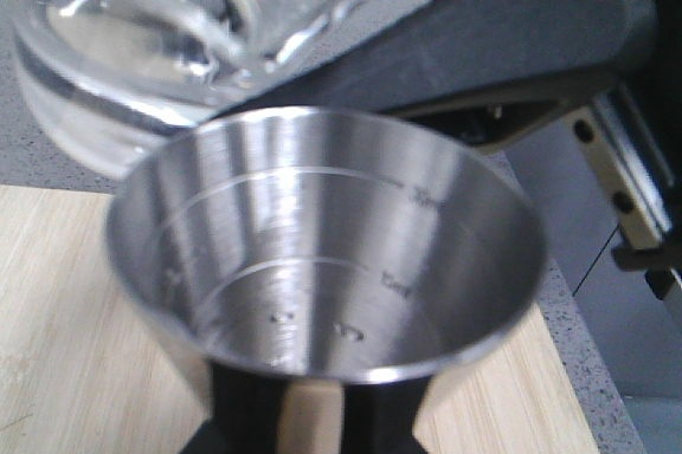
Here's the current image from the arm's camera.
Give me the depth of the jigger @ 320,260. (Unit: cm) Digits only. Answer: 10.7
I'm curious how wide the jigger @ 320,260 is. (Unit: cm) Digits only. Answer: 4.8
